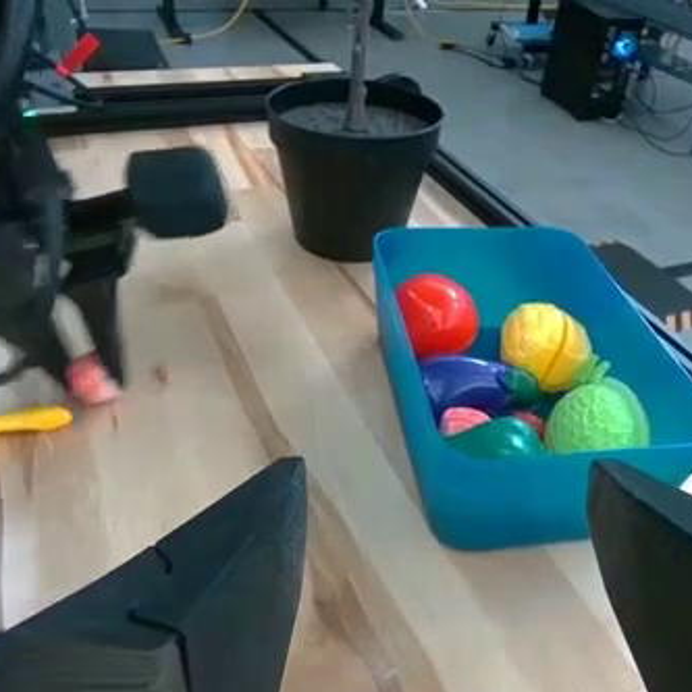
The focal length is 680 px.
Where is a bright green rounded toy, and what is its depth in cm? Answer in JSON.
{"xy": [597, 418], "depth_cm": 31.1}
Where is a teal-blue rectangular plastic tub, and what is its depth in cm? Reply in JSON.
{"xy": [499, 501], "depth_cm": 27.7}
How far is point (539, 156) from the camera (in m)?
2.893
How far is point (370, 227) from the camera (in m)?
0.461
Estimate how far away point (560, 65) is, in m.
3.362
